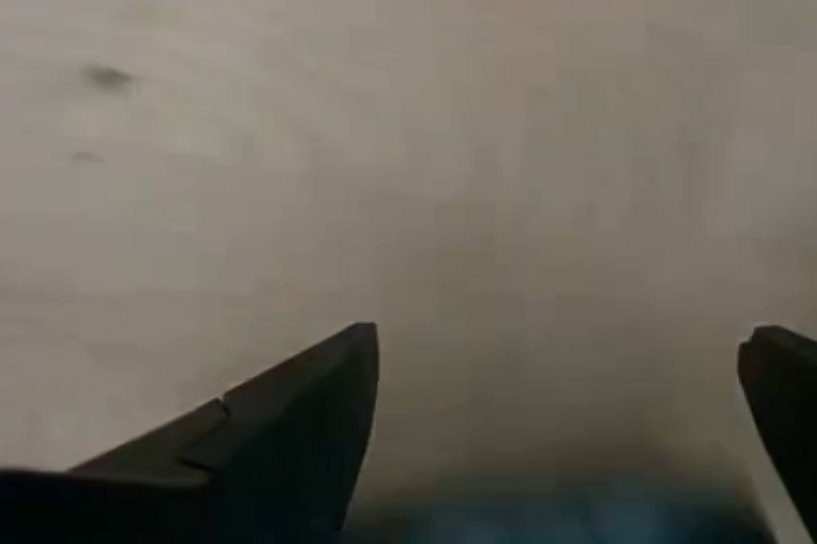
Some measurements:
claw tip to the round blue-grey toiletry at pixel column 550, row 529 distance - 0.048 m.
